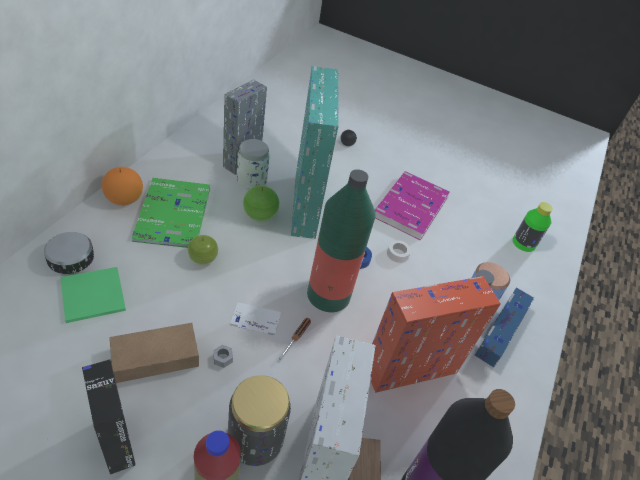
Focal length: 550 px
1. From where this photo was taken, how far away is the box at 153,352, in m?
about 0.922 metres
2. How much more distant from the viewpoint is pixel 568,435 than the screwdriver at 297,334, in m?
about 0.758 metres
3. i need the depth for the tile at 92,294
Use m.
about 1.016 metres
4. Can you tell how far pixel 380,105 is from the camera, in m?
about 1.611 metres
